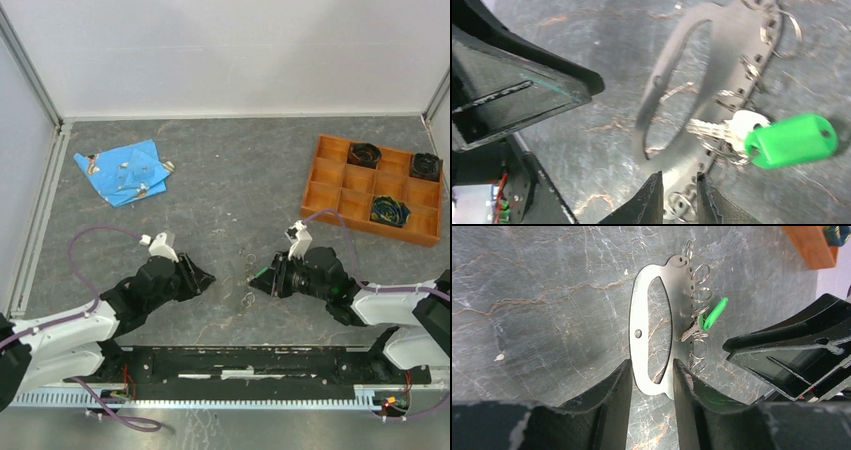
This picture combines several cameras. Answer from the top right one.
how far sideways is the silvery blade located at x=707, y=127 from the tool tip Seen from the wrist camera, the silvery blade located at x=707, y=127 is offset from the fingertips by 17 millimetres to the right.
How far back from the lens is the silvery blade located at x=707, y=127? The silvery blade located at x=707, y=127 sits 189 millimetres from the camera.
